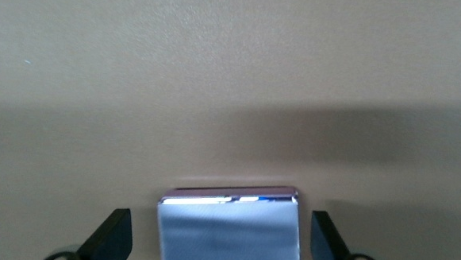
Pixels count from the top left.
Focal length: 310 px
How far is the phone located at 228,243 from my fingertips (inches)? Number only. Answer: 0.5
